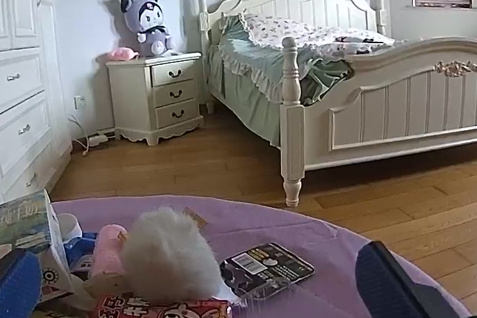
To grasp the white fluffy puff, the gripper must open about 5.6 cm.
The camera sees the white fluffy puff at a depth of 22.6 cm.
